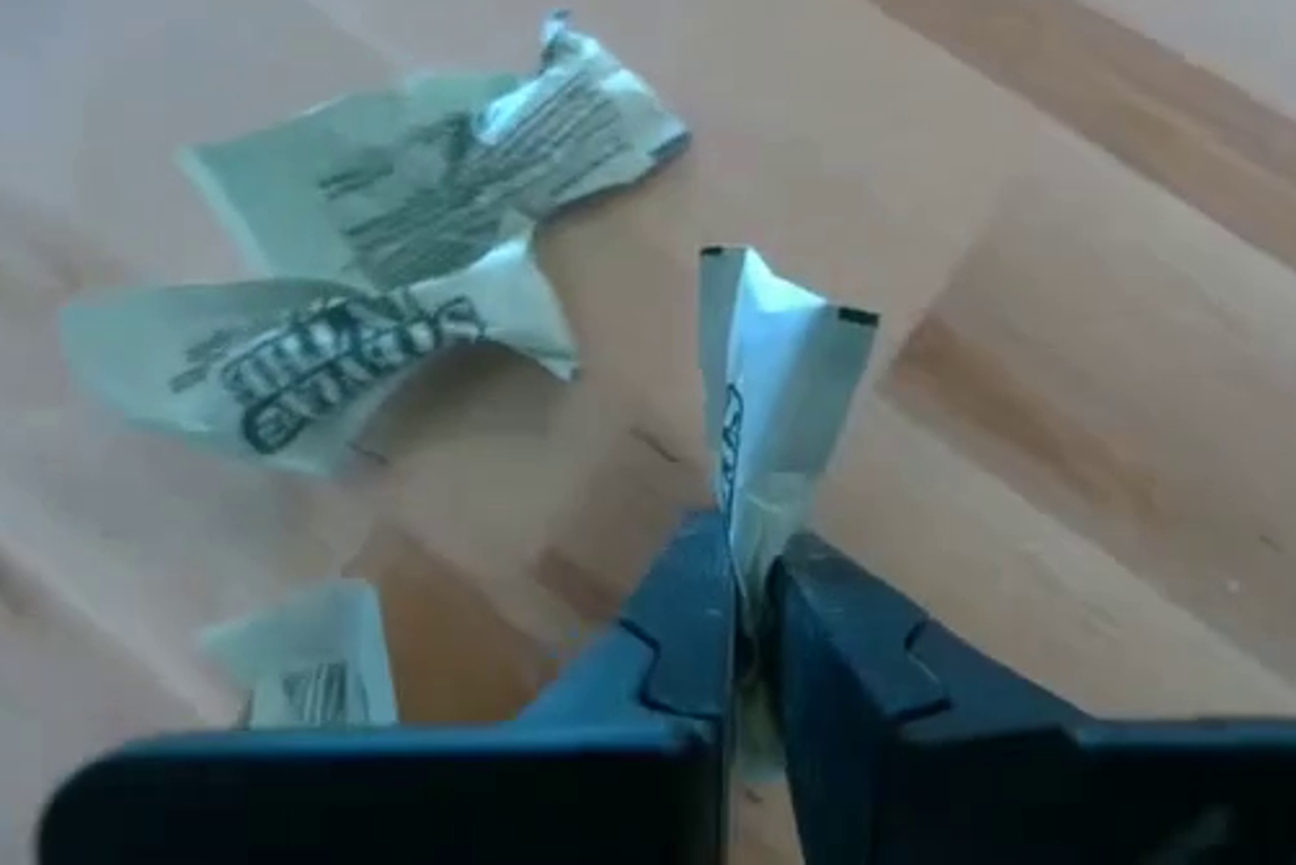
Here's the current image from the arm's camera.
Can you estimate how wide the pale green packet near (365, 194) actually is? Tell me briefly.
0.9 inches, roughly.
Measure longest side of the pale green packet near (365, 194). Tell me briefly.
2.2 inches, roughly.
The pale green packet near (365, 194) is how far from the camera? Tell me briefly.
Somewhere near 4.1 inches.
